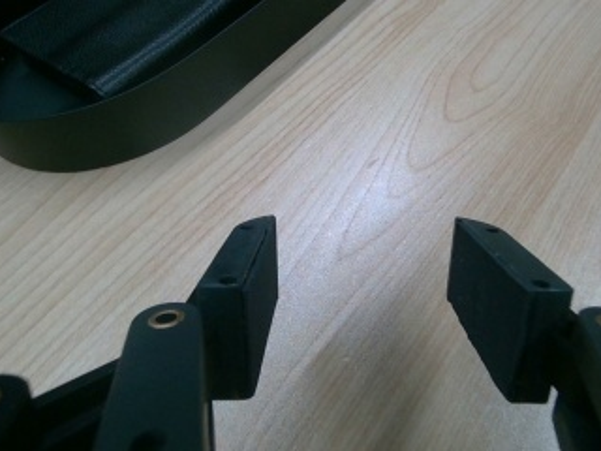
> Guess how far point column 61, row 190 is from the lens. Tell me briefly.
Maybe 18.1 centimeters.
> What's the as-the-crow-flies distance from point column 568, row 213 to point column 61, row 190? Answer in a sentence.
That's roughly 20.1 centimeters.
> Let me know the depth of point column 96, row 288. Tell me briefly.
15.2 centimeters from the camera.
